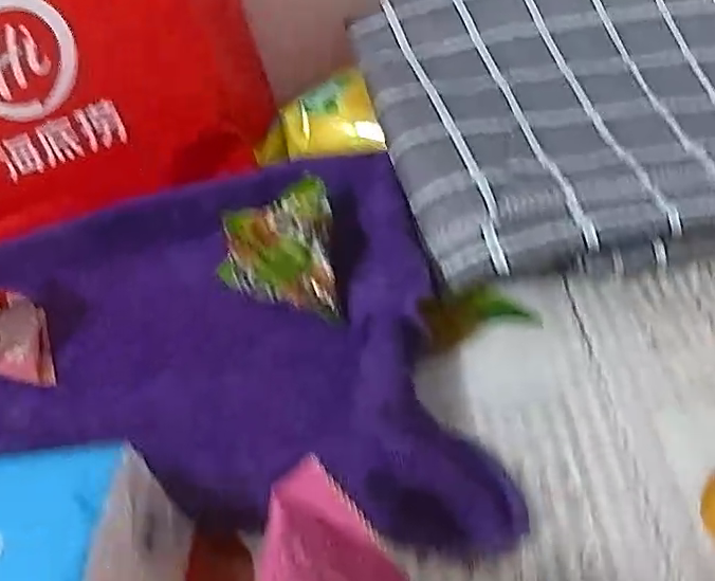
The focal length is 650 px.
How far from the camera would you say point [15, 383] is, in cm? approximately 33.6 cm
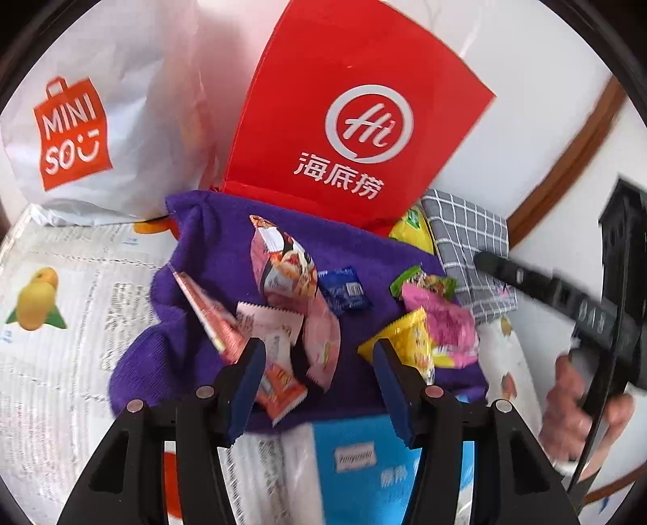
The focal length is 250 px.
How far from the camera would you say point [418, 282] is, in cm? approximately 28.7 cm
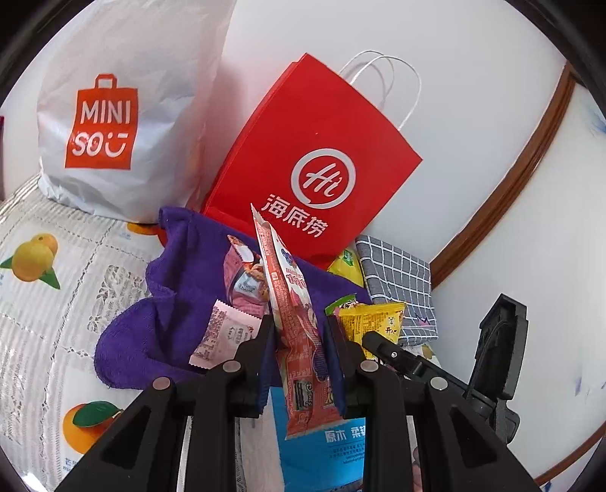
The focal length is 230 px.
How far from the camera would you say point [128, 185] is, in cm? approximately 18.5 cm
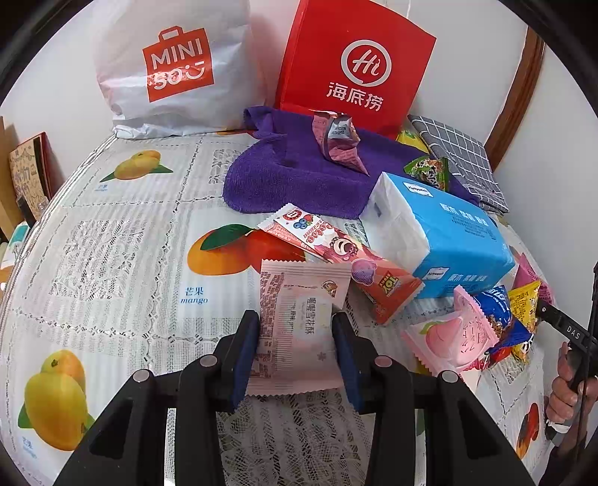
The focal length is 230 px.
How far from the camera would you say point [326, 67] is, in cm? approximately 24.8 cm
